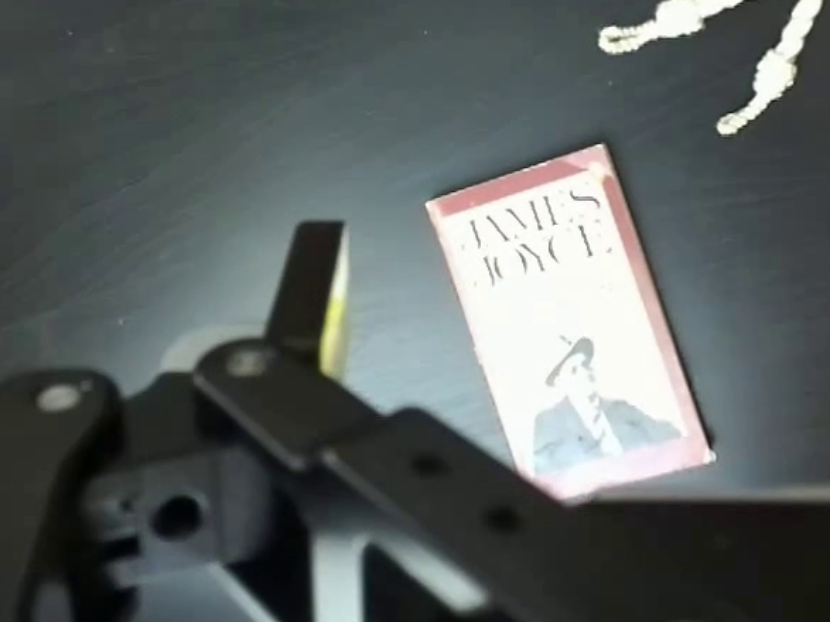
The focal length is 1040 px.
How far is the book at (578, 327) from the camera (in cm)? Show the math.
Actual size ≈ 10.8 cm
Opposite edges: (480, 361), (659, 300)
Size in pixels = √((659 − 480)² + (361 − 300)²) = 189 px
Distance = focal length × actual size / size in pixels = 1040 × 10.8 / 189 = 59.4 cm
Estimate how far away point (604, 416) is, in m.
0.585
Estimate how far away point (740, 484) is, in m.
0.573
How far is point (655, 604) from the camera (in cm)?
7.3
